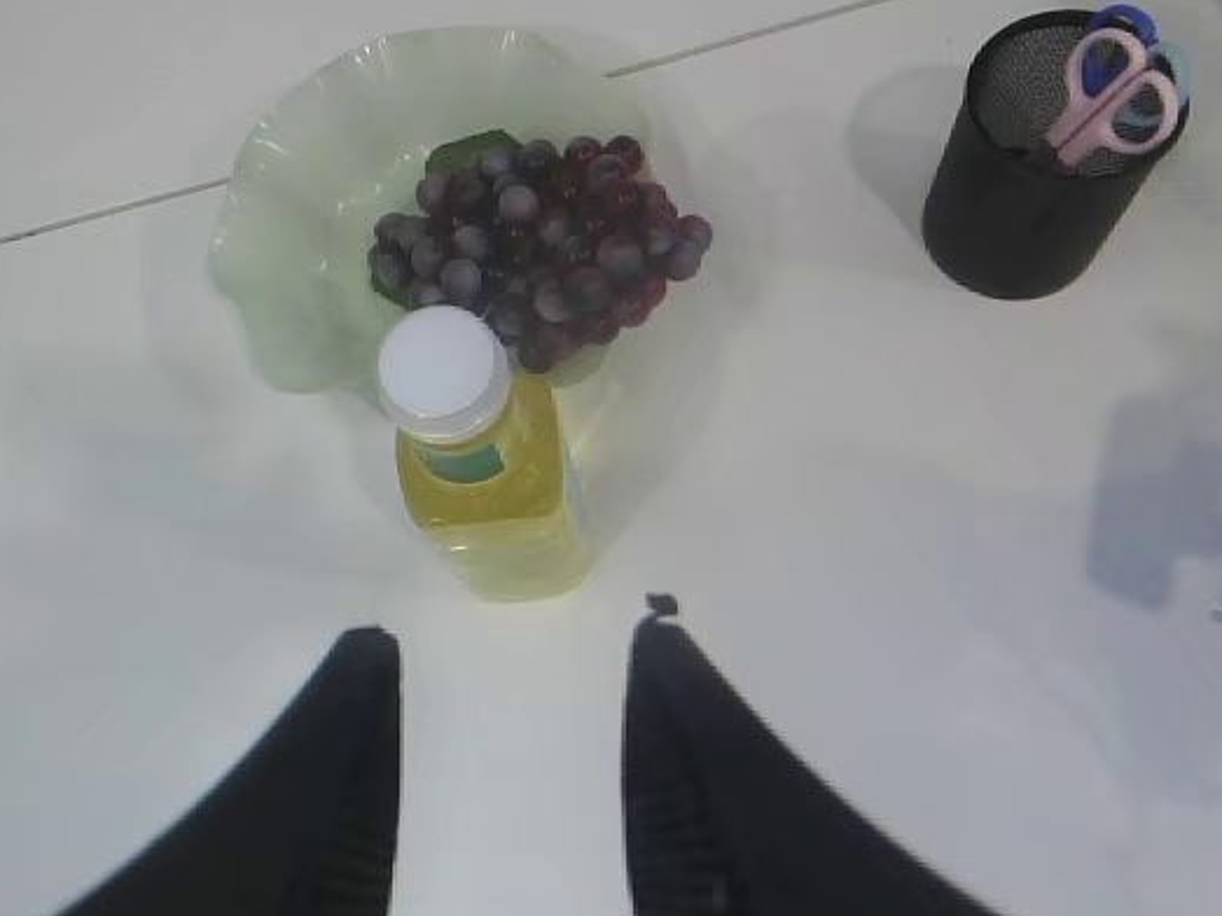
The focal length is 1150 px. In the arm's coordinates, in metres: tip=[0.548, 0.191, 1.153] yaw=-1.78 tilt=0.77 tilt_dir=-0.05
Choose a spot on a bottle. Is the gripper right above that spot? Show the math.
Bottle: pixel (480, 447)
Going straight down, the gripper lands at: (639, 852)
Gap right in the picture ≈ -0.041 m
Gap up in the picture ≈ 0.117 m
Picture right, in the arm's axes = (cos(yaw), sin(yaw)) = (cos(-1.78), sin(-1.78)) = (-0.208, -0.978)
Picture up, in the arm's axes = (-sin(yaw), cos(yaw)) = (0.978, -0.208)
Move = gap right × picture right + gap up × picture up = -0.041 × (-0.208, -0.978) + 0.117 × (0.978, -0.208) = (0.123, 0.016) m
Goal = tip + move = (0.548, 0.191) + (0.123, 0.016) = (0.671, 0.207) m
Distance to move = √(0.123² + 0.016²) = 0.124 m
Lined up (within 0.02 m)? 0.124 ≥ 0.02, so no
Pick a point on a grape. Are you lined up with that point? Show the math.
Grape: pixel (517, 202)
Going straight down, the gripper lands at: (639, 852)
Gap right in the picture ≈ -0.040 m
Gap up in the picture ≈ 0.267 m
Picture right, in the arm's axes = (cos(yaw), sin(yaw)) = (cos(-1.78), sin(-1.78)) = (-0.208, -0.978)
Picture up, in the arm's axes = (-sin(yaw), cos(yaw)) = (0.978, -0.208)
Move = gap right × picture right + gap up × picture up = -0.040 × (-0.208, -0.978) + 0.267 × (0.978, -0.208) = (0.269, -0.016) m
Goal = tip + move = (0.548, 0.191) + (0.269, -0.016) = (0.817, 0.175) m
Distance to move = √(0.269² + (-0.016)²) = 0.269 m
Lined up (within 0.02 m)? 0.269 ≥ 0.02, so no
